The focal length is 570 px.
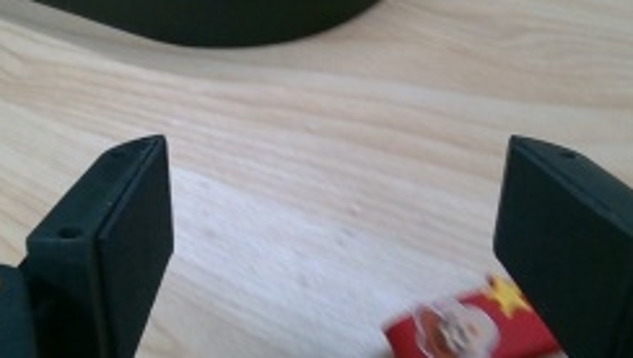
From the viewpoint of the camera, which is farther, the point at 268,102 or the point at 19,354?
the point at 268,102

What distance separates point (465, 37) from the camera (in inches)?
8.24

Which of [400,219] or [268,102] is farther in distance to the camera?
[268,102]

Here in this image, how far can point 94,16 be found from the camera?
209mm

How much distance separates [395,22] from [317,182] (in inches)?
3.25

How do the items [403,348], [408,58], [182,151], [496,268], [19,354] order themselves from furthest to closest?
[408,58]
[182,151]
[496,268]
[403,348]
[19,354]

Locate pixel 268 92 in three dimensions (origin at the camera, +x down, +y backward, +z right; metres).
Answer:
(-0.030, -0.190, -0.016)

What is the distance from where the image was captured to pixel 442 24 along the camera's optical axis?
0.214 meters

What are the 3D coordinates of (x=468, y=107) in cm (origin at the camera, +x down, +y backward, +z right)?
(-2.4, -18.8, 5.0)

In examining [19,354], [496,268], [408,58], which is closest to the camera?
[19,354]

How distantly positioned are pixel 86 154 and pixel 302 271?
78 millimetres

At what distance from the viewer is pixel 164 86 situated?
191mm

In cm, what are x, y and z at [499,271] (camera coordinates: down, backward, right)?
(2.4, -15.2, 4.8)

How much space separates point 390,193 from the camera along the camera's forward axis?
0.544ft

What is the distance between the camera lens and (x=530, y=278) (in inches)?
3.60

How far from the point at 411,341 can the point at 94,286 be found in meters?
0.076

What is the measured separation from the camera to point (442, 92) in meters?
0.192

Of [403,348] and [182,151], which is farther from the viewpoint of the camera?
[182,151]

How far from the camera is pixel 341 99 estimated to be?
188 millimetres

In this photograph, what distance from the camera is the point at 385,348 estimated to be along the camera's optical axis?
5.43 inches

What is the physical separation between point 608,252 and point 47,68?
187mm
